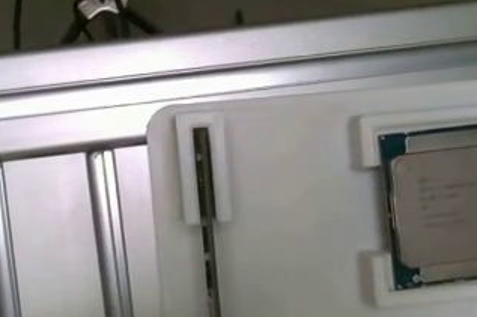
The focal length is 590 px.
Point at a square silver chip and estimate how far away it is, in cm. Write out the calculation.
Location: (455, 203)
Endpoints: (448, 148), (462, 262)
Size in pixels = √((462 - 448)² + (262 - 148)²) = 115 px
Physical size ≈ 3.8 cm
Distance = focal length · physical size / size in pixels = 590 · 3.8 / 115 = 19.5 cm
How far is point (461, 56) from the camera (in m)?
0.220
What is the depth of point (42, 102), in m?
0.214
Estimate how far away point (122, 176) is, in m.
0.216
